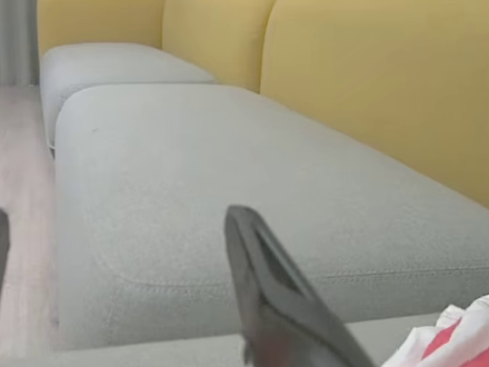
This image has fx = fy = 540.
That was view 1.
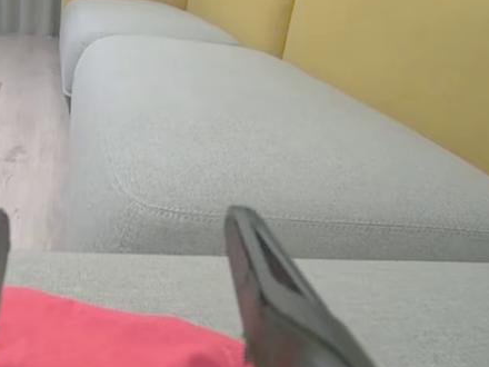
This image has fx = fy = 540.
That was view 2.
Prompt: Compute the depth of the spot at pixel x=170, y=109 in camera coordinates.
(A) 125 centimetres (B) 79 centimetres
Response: B

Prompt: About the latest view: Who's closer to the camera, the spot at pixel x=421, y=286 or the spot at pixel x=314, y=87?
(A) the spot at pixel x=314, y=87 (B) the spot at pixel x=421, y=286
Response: B

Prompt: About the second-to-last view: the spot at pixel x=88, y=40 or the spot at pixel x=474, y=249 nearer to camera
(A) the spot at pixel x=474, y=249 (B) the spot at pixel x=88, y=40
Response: A

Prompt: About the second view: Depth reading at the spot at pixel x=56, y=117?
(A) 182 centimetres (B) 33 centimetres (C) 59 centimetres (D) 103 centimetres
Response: A

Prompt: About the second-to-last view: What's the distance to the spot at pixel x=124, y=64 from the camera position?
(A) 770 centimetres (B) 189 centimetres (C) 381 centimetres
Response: B

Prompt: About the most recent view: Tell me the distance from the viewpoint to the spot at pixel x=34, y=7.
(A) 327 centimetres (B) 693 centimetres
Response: A

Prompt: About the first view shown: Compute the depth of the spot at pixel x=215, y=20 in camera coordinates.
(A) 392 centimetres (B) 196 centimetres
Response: B

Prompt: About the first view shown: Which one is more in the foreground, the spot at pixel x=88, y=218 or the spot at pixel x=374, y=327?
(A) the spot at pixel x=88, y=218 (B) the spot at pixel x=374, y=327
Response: B

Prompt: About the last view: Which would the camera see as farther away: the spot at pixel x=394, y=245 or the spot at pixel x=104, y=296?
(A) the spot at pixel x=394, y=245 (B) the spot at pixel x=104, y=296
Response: A

